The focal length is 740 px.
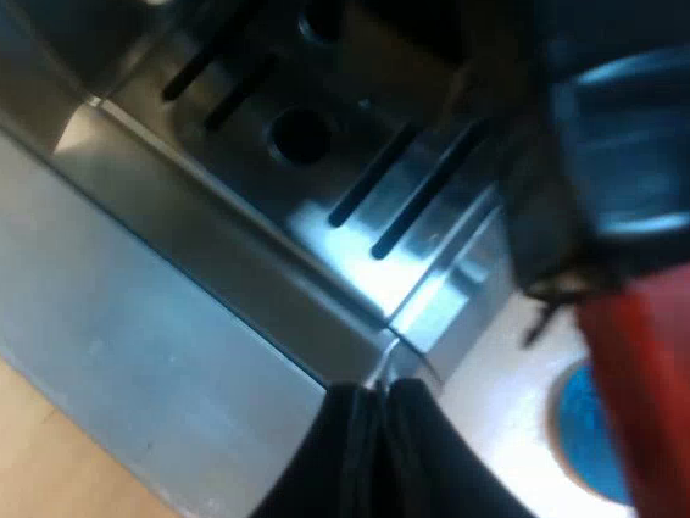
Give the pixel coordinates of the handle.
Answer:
(666, 376)

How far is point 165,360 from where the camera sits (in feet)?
0.681

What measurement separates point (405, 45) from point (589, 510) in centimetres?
15.9

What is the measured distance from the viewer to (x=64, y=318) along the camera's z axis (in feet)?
0.693

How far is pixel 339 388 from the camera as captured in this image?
11.3 cm

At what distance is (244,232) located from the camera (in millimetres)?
211

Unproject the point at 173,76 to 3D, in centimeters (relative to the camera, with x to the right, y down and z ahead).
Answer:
(-5.1, -5.4, 22.2)

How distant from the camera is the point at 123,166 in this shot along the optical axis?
218mm

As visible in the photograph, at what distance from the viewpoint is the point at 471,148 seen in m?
0.214

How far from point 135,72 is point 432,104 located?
0.088m

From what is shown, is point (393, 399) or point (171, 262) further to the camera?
point (171, 262)

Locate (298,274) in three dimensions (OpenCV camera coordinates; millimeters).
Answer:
(-13, 4, 207)

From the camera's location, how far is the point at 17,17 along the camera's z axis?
0.191 meters

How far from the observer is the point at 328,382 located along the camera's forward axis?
20.3 centimetres

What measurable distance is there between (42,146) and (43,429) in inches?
3.81

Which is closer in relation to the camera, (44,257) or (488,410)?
(44,257)

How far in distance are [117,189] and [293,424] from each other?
3.35 inches

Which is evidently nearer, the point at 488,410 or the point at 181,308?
the point at 181,308

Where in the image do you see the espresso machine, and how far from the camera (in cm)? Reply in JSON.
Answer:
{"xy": [196, 223], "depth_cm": 21.4}
